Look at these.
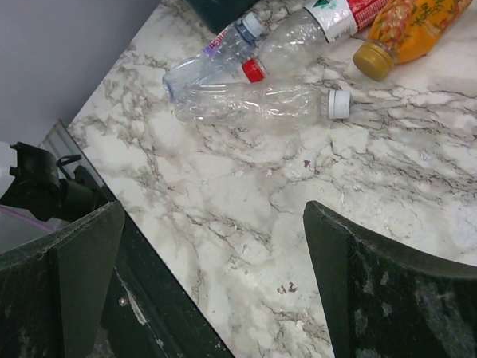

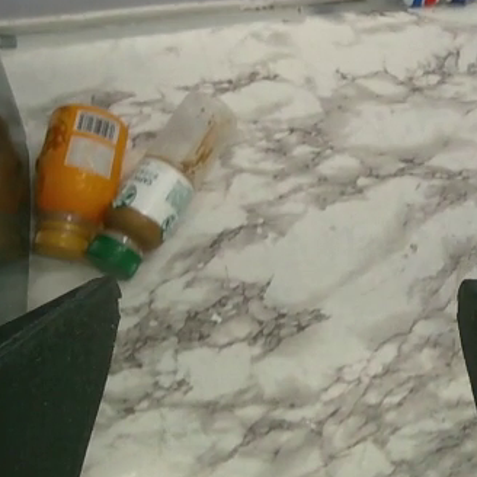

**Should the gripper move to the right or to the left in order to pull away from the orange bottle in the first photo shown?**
left

